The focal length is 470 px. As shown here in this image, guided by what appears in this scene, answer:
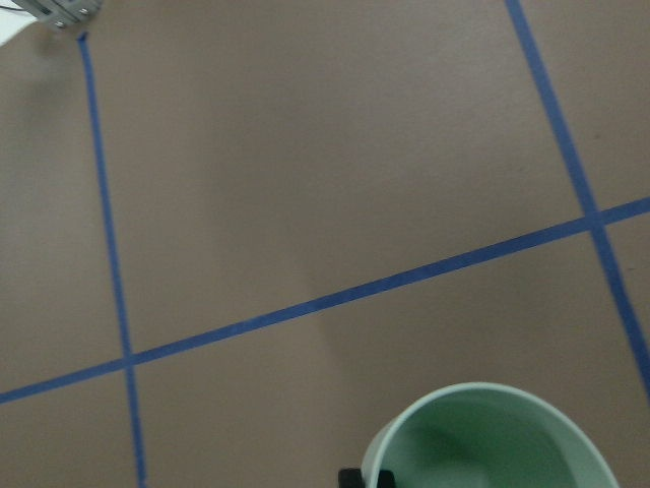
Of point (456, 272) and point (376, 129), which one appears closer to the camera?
point (456, 272)

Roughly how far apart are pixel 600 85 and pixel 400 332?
0.759 feet

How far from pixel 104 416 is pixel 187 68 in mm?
338

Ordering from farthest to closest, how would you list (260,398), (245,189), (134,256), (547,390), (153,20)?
(153,20)
(134,256)
(245,189)
(260,398)
(547,390)

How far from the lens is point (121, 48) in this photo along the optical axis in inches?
19.25

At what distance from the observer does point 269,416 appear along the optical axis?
0.380 meters

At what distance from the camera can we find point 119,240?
0.454m

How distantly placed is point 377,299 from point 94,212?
0.299m

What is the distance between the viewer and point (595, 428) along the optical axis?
309mm

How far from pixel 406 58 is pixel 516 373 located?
26.0 cm

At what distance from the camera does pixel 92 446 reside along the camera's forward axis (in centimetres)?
43.0

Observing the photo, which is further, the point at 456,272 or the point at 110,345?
the point at 110,345

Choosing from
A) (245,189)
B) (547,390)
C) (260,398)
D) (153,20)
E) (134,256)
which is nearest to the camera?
(547,390)

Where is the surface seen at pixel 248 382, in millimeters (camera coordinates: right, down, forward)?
(-64, 117, 391)

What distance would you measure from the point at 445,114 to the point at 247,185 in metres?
0.178

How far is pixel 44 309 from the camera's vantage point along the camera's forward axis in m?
0.472

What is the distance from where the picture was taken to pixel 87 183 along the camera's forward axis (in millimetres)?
478

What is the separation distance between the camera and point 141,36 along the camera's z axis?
48.2 centimetres

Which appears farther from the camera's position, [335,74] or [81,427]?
[81,427]

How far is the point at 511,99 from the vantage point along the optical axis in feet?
1.168

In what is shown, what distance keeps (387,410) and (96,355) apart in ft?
0.914

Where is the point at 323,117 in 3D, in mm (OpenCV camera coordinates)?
(-1, -108, 404)

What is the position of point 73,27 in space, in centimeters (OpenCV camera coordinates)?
(-27.6, -23.5, 51.3)
